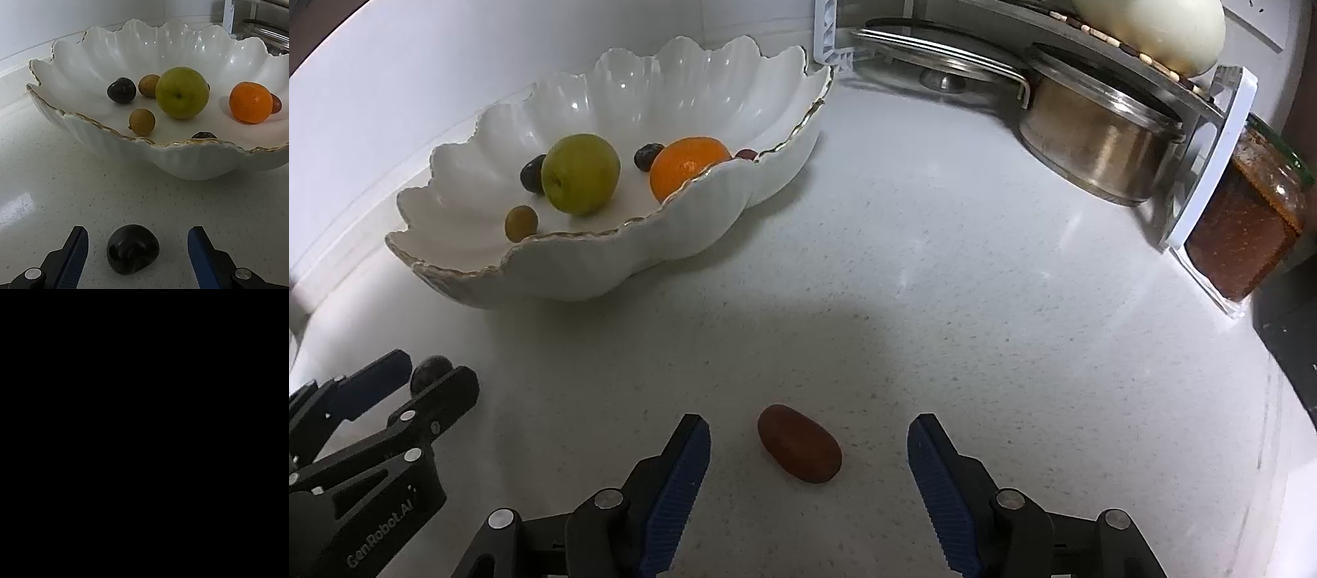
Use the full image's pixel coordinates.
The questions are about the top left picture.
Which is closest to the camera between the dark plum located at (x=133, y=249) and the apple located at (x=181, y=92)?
the dark plum
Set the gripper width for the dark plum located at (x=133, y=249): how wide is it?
29 millimeters
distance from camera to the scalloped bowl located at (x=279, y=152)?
103 millimeters
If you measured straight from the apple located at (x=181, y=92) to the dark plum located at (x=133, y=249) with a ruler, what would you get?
131 millimeters
